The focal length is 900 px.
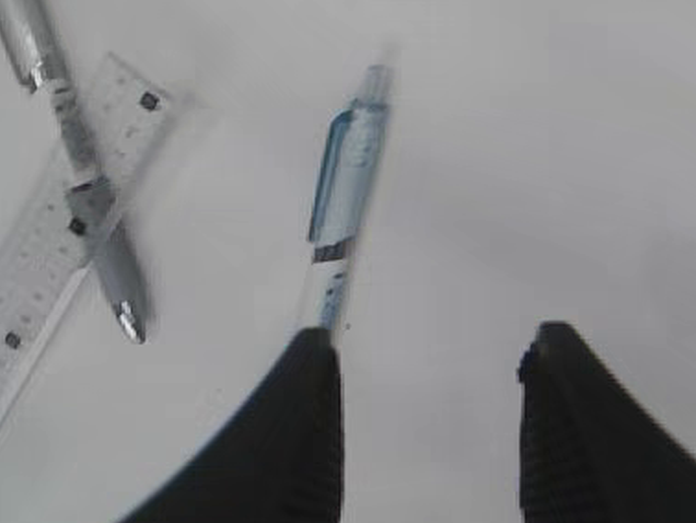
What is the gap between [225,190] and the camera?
0.299 m

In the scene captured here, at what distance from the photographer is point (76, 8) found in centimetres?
29.2

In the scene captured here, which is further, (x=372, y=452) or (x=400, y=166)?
(x=372, y=452)

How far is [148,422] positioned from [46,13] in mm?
141

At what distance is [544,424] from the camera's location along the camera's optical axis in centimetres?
10.1

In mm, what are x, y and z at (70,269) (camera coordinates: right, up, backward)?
(-91, -2, -314)

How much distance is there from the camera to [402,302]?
0.297 meters

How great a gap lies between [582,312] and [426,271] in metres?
0.051

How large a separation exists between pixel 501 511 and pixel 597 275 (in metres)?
0.088

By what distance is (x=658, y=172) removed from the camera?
0.874 feet

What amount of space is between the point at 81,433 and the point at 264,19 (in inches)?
6.29

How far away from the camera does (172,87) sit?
29.3 cm

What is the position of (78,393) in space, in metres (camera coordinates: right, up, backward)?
(-0.092, -0.044, -0.332)

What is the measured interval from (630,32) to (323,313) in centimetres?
12.9

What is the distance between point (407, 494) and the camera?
0.316m

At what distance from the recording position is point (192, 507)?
0.081 meters

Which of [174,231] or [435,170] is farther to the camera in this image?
[174,231]

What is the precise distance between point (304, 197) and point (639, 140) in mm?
107

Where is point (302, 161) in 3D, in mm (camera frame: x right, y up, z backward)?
(-14, 32, -290)

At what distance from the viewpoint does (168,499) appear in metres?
0.083

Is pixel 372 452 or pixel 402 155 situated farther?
pixel 372 452
